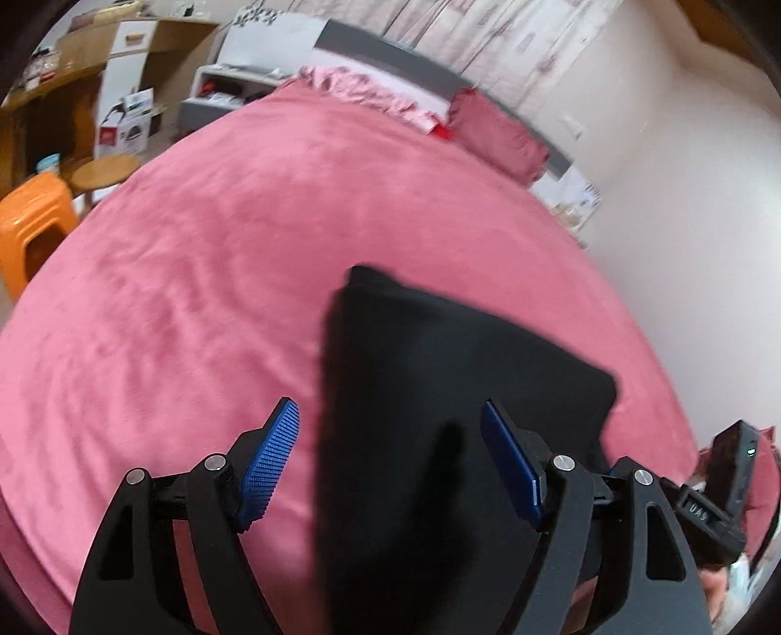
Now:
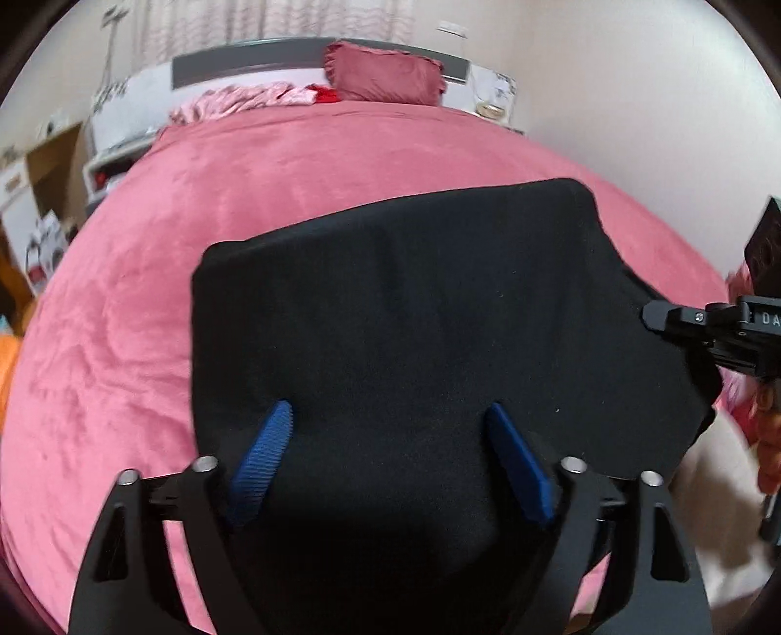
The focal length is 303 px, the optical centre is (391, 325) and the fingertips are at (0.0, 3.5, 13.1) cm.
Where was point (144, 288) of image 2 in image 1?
[282, 247]
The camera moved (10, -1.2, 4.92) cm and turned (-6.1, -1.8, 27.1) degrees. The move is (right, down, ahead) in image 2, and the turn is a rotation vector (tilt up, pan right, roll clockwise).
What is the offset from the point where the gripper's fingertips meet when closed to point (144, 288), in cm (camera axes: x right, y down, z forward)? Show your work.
Same point in image 1: (282, 247)
Lens distortion: too large to triangulate
Depth by eye ≈ 19.9 cm
Right of the camera ≈ -21.7 cm
Down from the camera ≈ -3.2 cm
From the fingertips = (right, down, depth) - fingertips = (-21.7, -3.2, 19.9) - (0.0, 3.5, 13.1) = (-21.7, -6.7, 6.8) cm
Between the fingers? no
